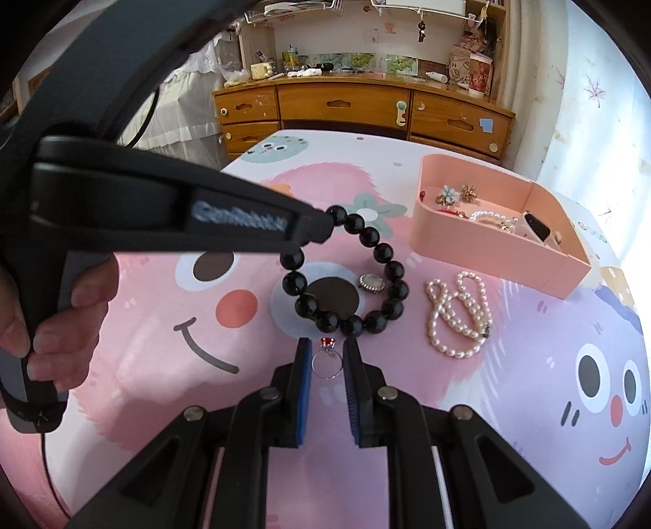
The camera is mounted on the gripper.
How far apart are the round table seen at column 468, row 434 and pixel column 279, row 468 in real space, point to point (mm)? Number only.
105
Who's farther from the camera here, the pearl brooch seen at column 371, row 282 or the wooden dresser seen at column 366, row 110?
wooden dresser
The pink tray seen at column 488, row 244 is how far from the camera (mm)? Number only.
162
The round table seen at column 468, row 434 and pixel column 237, row 291: how much farther off is the second one (mm)? Number only.
132
Tell me if pixel column 377, row 127 is farther away than pixel column 404, row 445. Return a boolean.
True
